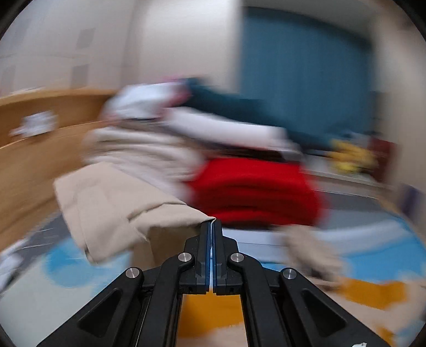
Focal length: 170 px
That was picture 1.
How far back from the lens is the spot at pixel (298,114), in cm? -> 124 cm
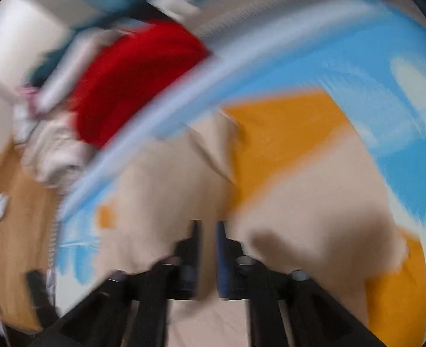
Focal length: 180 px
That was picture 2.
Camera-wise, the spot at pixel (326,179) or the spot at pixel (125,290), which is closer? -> the spot at pixel (125,290)
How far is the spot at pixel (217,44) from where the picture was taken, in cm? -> 60 cm
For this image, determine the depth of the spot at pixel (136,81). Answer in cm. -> 47 cm
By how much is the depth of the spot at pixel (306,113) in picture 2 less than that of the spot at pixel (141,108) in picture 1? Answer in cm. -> 45 cm
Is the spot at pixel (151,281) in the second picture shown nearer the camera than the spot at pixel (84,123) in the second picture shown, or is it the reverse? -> the spot at pixel (151,281) in the second picture shown
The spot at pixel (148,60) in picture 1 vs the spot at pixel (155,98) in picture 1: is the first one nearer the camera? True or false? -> false
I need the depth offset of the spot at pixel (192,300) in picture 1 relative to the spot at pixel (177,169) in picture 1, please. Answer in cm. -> -36 cm
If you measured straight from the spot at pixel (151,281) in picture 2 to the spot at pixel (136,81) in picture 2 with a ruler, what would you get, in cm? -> 56 cm
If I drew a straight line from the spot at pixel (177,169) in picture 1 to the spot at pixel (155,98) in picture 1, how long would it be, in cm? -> 34 cm
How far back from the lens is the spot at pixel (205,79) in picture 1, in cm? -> 105 cm
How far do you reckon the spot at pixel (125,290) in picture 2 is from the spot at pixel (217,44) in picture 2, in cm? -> 78 cm
